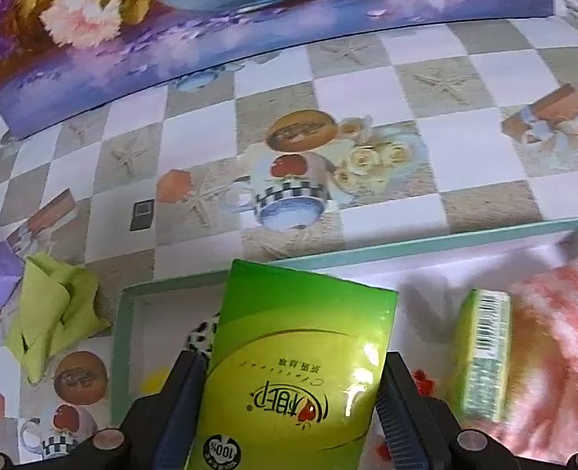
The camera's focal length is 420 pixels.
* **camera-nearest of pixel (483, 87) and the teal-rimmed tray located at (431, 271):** The teal-rimmed tray located at (431, 271)
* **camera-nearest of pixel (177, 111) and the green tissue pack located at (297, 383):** The green tissue pack located at (297, 383)
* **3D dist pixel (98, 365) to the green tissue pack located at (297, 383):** 8 inches
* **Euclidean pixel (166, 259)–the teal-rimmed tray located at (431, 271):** 7 inches
